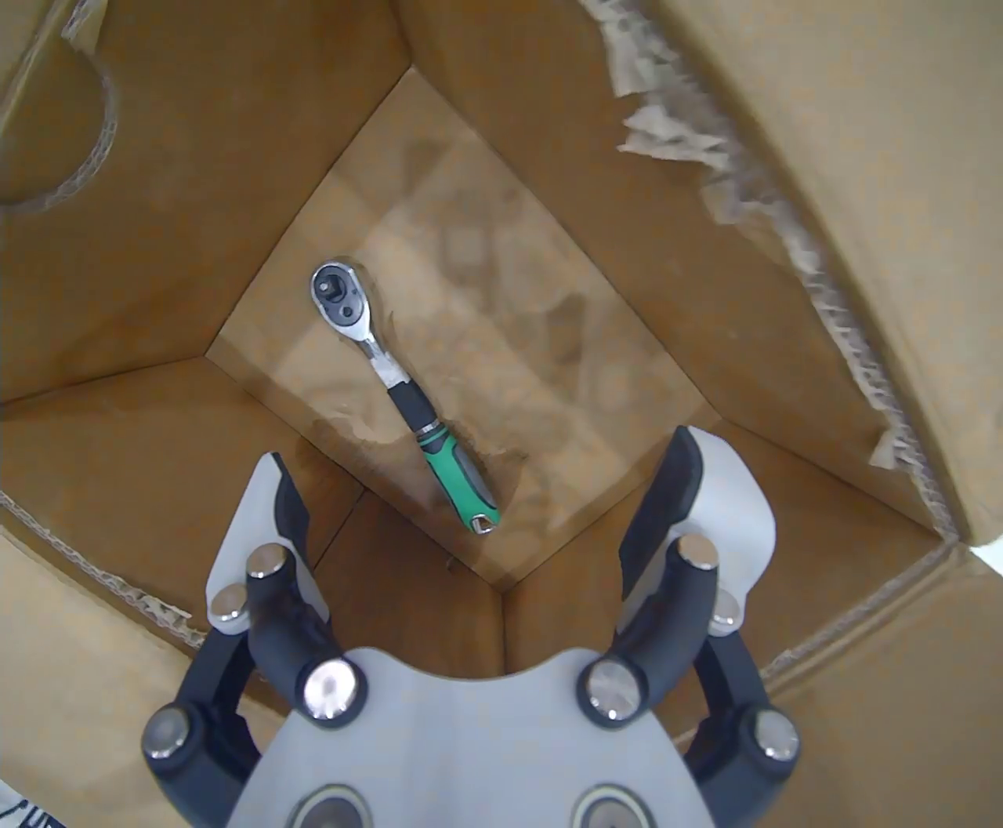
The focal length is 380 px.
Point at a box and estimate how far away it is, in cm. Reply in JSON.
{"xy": [155, 234], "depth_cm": 14.1}
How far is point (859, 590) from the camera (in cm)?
14.1
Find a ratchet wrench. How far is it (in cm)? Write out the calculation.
Position in the image: (396, 383)
Opposite edges: (322, 265), (487, 533)
Size in the image = sqrt((487 - 322)**2 + (533 - 265)**2) = 315 px
True size ~ 20.1 cm
Depth = focal length * true size / size in the image = 380 * 20.1 / 315 = 24.2 cm
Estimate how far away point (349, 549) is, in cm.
22.8
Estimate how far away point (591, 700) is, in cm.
5.6
